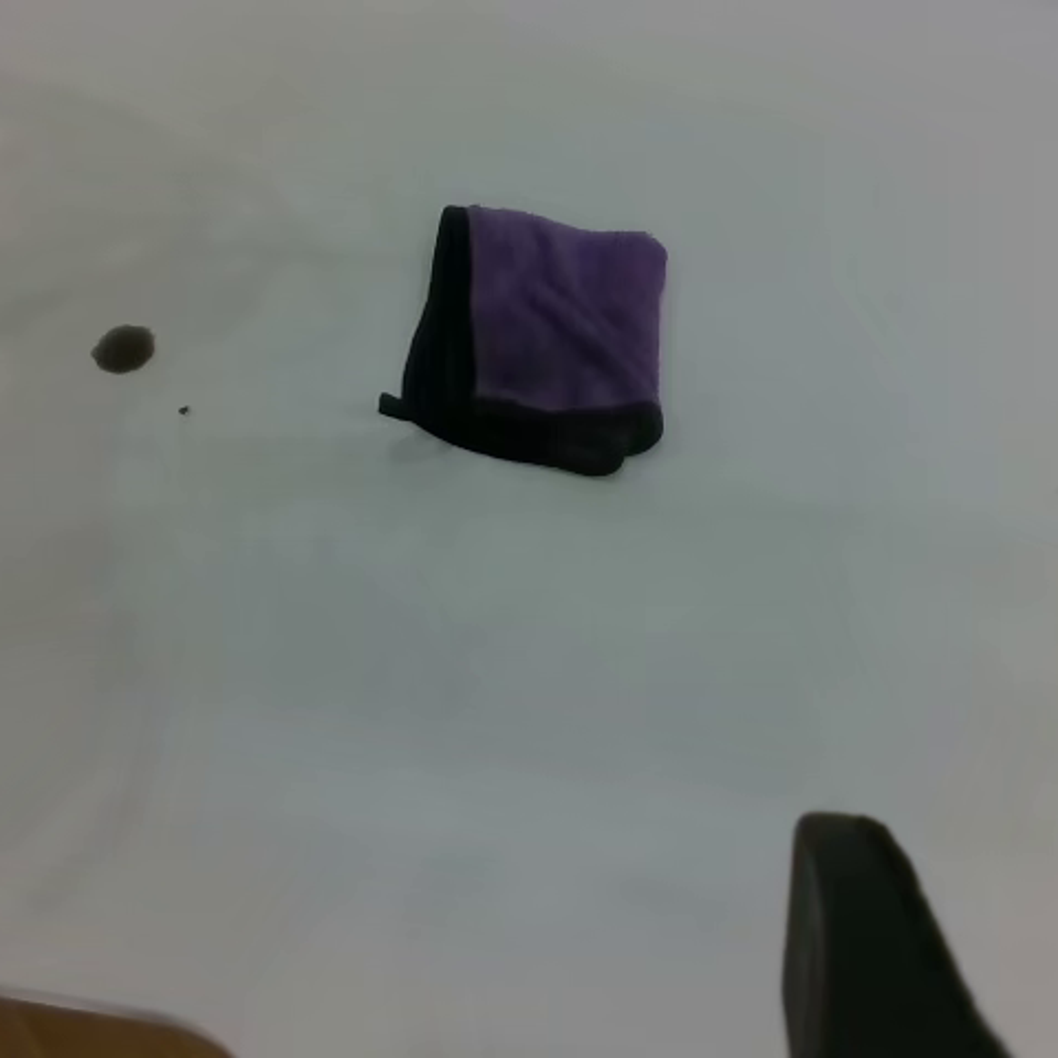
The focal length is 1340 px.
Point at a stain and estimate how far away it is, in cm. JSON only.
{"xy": [124, 351], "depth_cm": 59.5}
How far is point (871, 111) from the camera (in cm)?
67.6
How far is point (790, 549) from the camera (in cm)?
54.5
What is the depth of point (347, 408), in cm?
58.0
